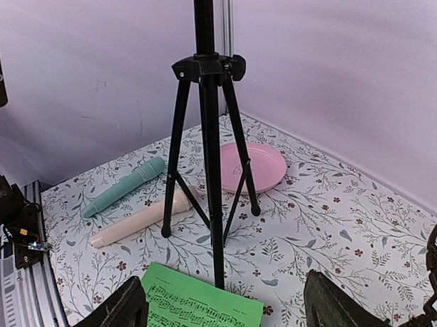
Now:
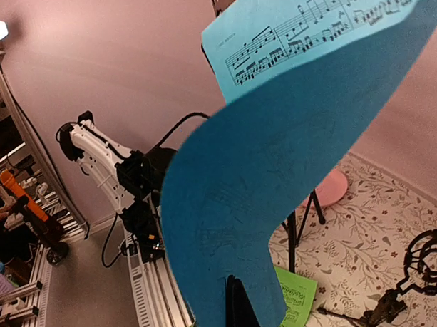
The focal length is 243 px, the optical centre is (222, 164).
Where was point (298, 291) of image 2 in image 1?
[233, 317]
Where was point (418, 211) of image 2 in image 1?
[377, 199]
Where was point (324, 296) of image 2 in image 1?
[272, 318]
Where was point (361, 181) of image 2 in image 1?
[302, 163]
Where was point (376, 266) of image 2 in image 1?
[338, 270]
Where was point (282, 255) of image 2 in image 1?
[203, 260]
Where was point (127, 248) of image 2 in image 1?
[1, 247]
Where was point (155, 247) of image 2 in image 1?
[30, 247]
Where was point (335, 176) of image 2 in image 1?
[269, 156]
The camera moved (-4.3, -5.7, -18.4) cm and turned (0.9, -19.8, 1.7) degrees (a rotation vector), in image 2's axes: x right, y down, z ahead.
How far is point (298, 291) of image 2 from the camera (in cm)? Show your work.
Match in image 1: (233, 317)
Lens distortion: too large to triangulate
Estimated depth ~ 43.9 cm
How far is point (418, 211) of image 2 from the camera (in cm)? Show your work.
Match in image 1: (377, 199)
Lens distortion: too large to triangulate
Estimated depth ~ 51.2 cm
